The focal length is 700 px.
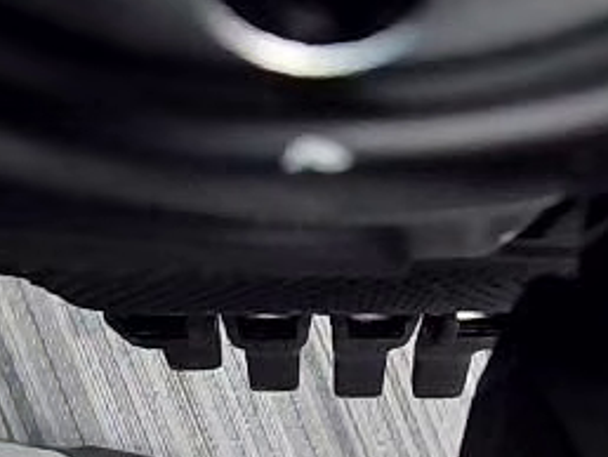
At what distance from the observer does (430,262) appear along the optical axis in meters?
0.072

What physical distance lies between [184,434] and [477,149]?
544mm

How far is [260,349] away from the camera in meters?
0.134

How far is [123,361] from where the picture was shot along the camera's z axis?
558 millimetres

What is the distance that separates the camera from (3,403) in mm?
523

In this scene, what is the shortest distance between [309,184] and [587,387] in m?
0.025

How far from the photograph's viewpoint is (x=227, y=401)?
0.574 meters

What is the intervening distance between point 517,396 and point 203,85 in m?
0.033

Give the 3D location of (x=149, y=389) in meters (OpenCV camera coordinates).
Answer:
(-0.125, 0.129, 0.558)

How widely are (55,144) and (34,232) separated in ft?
0.036

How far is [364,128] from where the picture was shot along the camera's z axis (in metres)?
0.051

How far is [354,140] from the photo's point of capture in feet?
0.169

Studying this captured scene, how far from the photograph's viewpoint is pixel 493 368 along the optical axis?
2.34 inches

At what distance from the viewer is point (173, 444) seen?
55.2 centimetres

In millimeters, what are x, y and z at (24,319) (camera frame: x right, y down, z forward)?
(-213, 70, 544)

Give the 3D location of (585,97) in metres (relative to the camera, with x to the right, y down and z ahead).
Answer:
(0.019, -0.008, 0.049)
